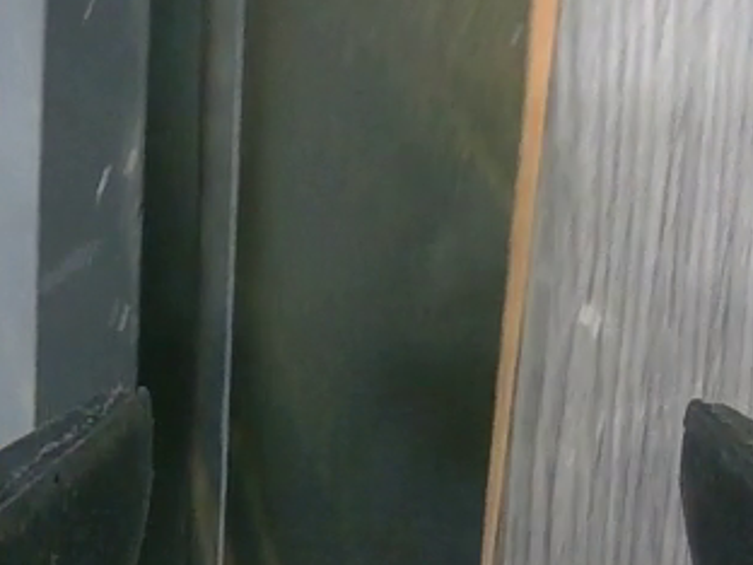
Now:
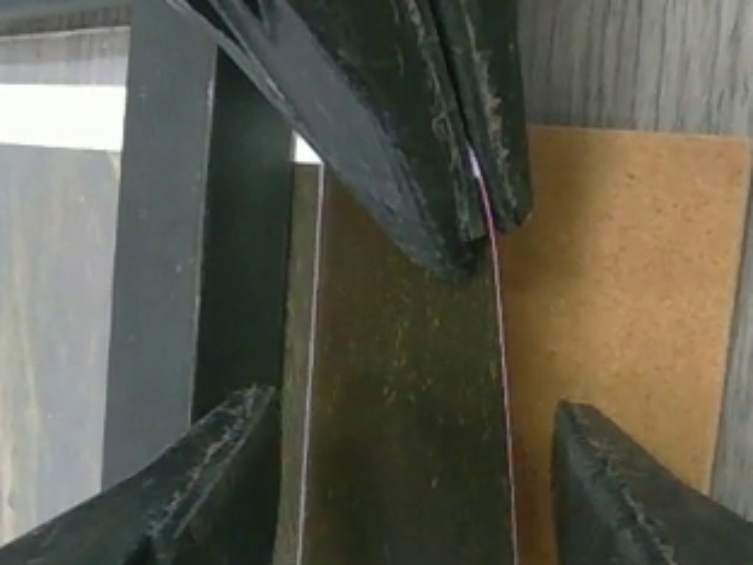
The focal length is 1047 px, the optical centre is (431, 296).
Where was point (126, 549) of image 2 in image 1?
on the gripper
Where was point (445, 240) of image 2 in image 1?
moved
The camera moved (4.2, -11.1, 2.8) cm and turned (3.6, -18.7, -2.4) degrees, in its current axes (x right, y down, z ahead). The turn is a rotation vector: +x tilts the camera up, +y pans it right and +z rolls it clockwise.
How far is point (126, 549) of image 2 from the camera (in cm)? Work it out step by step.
Same point in image 1: it moves with the camera, so can't triangulate
Depth ≈ 8.8 cm
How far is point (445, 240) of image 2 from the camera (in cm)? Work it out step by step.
Same point in image 1: it moved, so can't triangulate
Depth ≈ 12.7 cm
